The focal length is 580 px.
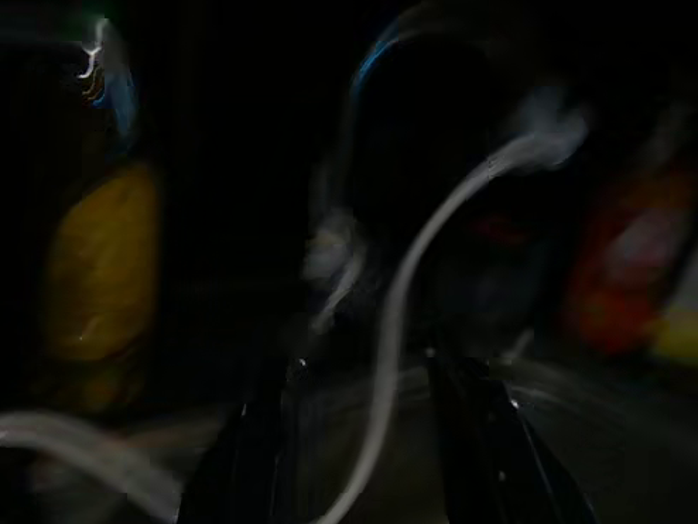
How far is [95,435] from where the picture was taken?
0.35 metres

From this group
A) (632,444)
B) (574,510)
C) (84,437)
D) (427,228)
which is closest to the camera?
(574,510)

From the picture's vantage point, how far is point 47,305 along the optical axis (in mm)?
359

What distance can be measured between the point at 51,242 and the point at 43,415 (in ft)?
0.38

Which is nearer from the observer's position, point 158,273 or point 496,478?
point 496,478

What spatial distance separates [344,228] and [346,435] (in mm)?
175

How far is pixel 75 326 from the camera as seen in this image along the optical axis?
370 millimetres

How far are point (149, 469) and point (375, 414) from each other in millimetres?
201

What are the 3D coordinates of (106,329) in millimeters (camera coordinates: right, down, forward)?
(-166, 46, 379)

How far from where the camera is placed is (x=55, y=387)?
0.37m

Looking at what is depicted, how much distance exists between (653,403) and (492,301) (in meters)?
0.18

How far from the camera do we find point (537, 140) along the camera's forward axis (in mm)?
467

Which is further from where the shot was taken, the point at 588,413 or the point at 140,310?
the point at 588,413

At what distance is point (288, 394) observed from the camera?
9.3 cm

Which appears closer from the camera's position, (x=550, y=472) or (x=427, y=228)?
(x=550, y=472)

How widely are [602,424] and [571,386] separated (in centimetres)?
4.7

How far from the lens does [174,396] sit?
407mm

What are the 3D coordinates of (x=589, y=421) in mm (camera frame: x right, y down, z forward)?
(238, 159, 574)

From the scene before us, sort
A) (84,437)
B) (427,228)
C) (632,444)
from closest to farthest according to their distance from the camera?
1. (84,437)
2. (427,228)
3. (632,444)

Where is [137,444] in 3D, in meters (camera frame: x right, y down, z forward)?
(-0.141, 0.122, 0.367)

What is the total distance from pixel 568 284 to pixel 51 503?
21.42 inches

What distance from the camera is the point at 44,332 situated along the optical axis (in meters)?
0.36

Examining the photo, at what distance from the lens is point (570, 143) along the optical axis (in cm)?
47.1
